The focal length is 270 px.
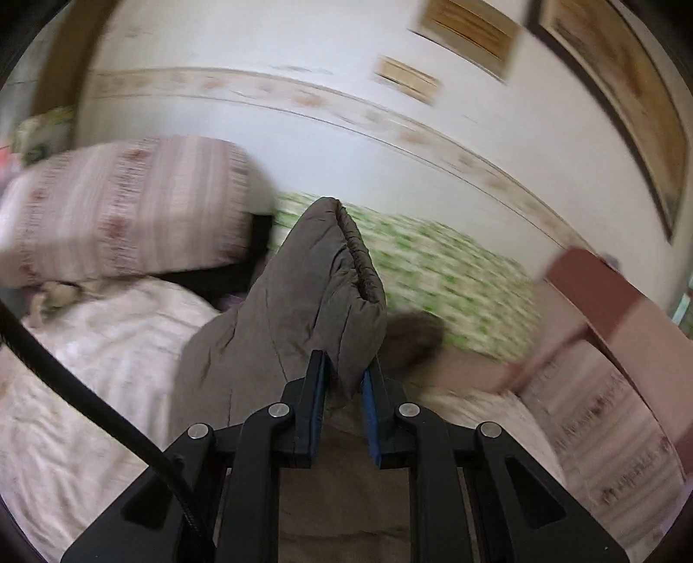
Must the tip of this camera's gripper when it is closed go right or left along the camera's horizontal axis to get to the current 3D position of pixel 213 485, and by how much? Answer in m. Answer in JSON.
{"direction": "left", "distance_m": 0.035}

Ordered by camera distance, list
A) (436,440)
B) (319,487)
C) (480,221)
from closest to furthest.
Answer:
(436,440)
(319,487)
(480,221)

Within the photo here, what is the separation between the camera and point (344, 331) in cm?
10.5

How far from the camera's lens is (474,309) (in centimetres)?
50.6

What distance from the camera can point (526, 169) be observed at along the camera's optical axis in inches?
25.85

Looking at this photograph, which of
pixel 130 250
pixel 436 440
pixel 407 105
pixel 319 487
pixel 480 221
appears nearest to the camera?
pixel 436 440

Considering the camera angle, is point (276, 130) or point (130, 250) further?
point (276, 130)

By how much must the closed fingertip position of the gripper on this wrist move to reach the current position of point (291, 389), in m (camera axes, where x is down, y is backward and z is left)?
(0.000, 0.043, 0.019)

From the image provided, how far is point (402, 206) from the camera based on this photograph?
72.4cm

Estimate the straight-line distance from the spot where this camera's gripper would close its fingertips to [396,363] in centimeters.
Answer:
37.1

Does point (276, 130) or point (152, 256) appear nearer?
point (152, 256)

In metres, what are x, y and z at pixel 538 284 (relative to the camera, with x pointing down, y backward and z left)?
(-0.020, -0.839, -0.746)

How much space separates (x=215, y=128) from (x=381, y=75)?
0.48 meters

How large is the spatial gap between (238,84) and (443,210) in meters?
0.70

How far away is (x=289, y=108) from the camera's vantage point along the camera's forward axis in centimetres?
57.5

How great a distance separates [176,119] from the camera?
54.5 cm

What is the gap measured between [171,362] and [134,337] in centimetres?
10.3

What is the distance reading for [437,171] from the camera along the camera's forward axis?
0.67 meters

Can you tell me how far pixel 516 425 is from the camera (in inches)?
23.07

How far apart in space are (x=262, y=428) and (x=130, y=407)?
1.424 ft

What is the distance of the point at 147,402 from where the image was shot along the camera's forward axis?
1.073 feet

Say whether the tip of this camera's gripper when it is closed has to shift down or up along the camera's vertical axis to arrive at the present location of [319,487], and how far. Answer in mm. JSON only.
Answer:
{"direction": "down", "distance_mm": 262}

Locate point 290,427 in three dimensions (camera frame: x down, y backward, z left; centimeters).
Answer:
(4.1, -7.1, 1.6)

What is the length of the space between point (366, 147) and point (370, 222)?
0.27 meters

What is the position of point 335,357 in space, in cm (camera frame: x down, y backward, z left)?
(2.8, -10.7, 0.4)

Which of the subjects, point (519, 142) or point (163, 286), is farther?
point (519, 142)

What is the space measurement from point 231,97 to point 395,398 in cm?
79.4
